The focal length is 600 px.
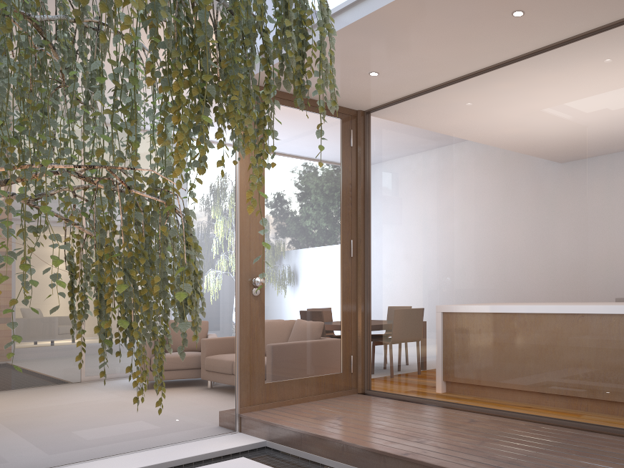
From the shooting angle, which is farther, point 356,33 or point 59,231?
point 59,231

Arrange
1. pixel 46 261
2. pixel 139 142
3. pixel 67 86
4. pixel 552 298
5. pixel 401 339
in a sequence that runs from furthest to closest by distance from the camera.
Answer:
1. pixel 401 339
2. pixel 46 261
3. pixel 552 298
4. pixel 67 86
5. pixel 139 142

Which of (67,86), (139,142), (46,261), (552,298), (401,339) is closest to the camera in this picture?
(139,142)

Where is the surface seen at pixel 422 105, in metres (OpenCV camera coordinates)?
(0.85, -1.02, 4.80)

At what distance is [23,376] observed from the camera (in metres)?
3.93

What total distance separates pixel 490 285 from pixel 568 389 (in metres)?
0.94

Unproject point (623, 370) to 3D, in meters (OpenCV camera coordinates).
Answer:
(1.80, 0.79, 3.17)

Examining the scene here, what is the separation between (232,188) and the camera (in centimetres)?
474

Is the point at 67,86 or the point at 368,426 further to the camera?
the point at 368,426

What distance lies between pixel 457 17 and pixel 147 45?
212 centimetres

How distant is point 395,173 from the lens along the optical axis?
16.5 feet

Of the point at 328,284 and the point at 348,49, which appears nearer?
the point at 348,49

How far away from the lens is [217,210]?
15.3 feet

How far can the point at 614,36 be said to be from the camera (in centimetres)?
340

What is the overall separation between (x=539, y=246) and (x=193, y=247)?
2564mm

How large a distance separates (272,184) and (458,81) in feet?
5.30

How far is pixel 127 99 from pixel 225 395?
3.12m

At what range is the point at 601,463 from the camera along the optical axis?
2630mm

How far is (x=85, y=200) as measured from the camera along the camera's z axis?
93.0 inches

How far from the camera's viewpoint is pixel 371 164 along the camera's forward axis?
5.31 m

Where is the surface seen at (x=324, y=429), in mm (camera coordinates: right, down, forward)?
(95, 1250, 3852)

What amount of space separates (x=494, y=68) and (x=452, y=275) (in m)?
1.51

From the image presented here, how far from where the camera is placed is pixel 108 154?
4308 millimetres
